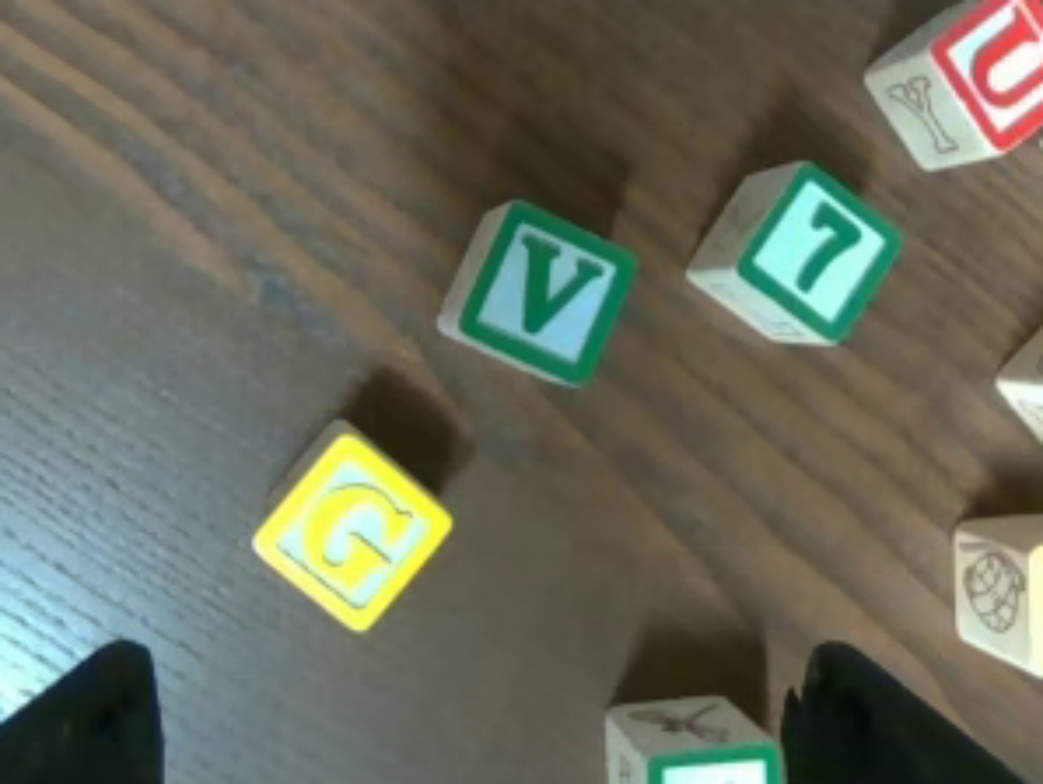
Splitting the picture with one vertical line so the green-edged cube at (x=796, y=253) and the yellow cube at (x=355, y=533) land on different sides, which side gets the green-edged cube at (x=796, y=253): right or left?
Right

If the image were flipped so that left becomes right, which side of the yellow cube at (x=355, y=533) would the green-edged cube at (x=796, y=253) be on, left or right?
Left

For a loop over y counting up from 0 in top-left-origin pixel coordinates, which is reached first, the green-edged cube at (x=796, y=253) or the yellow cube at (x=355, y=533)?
The green-edged cube

